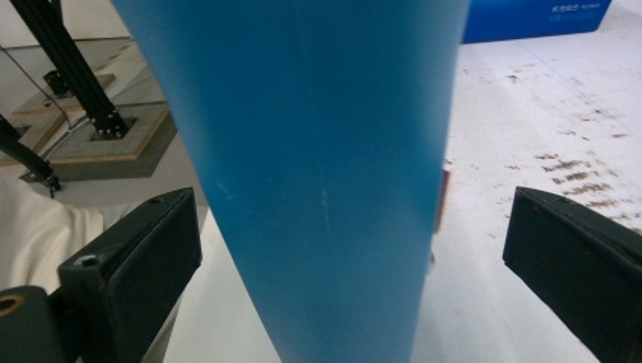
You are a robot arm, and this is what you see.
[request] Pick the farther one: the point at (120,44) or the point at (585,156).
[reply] point at (120,44)
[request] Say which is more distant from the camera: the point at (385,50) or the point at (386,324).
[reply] point at (386,324)
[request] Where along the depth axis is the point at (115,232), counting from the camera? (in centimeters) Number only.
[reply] 6.9
